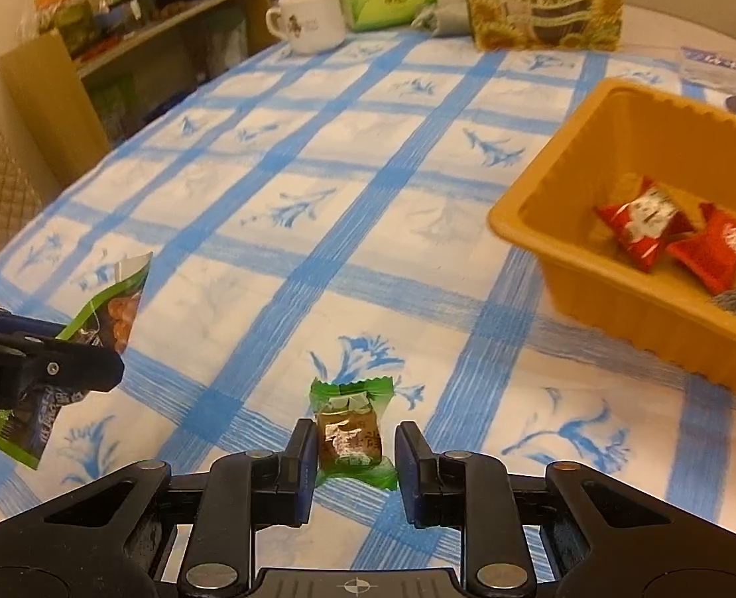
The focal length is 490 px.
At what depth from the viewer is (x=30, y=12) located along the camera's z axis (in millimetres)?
845

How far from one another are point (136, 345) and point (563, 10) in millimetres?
566

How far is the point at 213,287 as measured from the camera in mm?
322

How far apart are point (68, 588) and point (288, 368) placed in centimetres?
21.8

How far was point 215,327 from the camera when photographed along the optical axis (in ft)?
0.969

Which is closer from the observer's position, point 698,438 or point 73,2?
point 698,438

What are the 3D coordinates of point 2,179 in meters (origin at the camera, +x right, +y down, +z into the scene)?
(-0.808, -0.274, 0.863)

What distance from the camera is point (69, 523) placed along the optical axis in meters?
0.066

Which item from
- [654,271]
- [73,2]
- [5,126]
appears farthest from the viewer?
[5,126]

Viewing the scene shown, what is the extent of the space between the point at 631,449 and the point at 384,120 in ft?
1.169

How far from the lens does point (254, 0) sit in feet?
3.747

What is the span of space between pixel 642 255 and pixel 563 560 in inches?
9.44

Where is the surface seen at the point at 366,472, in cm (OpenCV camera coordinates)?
(0.0, 4.9, 13.4)

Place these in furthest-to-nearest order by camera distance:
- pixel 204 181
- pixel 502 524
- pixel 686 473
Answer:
pixel 204 181 → pixel 686 473 → pixel 502 524

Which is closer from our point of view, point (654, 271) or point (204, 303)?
point (654, 271)

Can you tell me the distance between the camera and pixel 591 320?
0.241 meters

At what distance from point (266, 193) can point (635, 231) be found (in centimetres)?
27.5

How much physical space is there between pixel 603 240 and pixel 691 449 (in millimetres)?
145

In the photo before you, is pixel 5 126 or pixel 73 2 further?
pixel 5 126

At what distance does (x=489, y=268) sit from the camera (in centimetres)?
29.1

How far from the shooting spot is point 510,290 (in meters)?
0.275

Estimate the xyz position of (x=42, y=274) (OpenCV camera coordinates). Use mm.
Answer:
(-296, -24, 383)

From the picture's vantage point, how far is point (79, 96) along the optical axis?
0.810 meters
